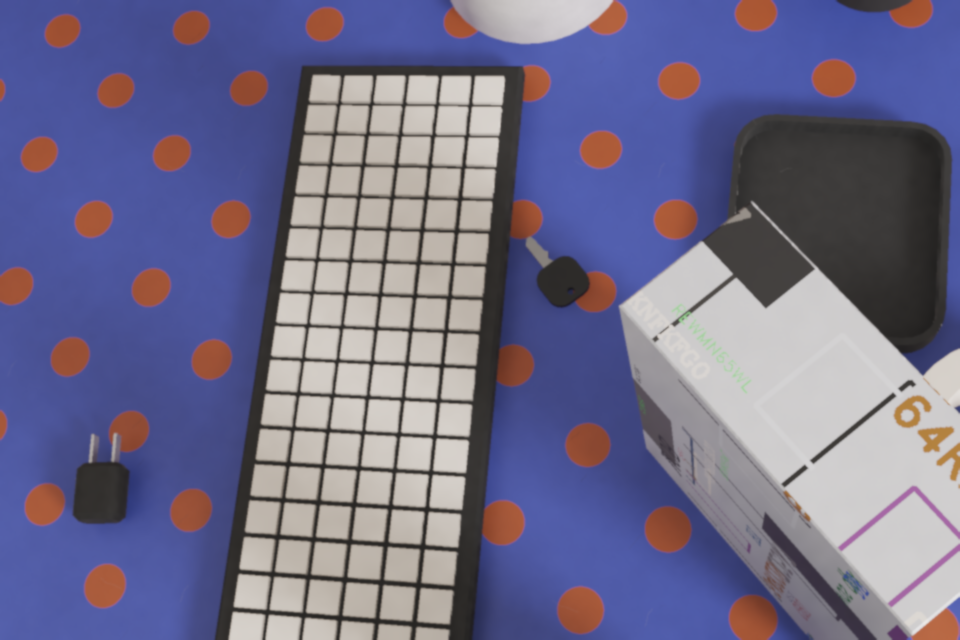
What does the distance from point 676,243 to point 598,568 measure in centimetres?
17.8

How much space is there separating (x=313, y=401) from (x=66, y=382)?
0.151 m

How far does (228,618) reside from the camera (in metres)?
0.682

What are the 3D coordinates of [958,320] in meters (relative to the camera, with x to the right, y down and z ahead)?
(0.243, 0.000, 0.685)

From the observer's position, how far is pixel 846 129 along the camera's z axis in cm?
71.9

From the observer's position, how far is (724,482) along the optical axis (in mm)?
549

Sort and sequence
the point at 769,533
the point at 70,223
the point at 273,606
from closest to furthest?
the point at 769,533 → the point at 273,606 → the point at 70,223

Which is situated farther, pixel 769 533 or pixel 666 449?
pixel 666 449

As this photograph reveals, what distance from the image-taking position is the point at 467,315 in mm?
711

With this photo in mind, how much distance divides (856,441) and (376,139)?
379 mm

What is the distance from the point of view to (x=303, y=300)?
0.729 m

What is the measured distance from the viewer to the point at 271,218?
767 millimetres

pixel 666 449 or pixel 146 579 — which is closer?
pixel 666 449

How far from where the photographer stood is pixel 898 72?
734 mm

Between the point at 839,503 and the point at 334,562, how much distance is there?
1.006 feet

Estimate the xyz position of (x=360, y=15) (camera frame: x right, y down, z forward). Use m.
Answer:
(-0.071, -0.181, 0.801)

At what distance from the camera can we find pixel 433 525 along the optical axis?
67.7 cm
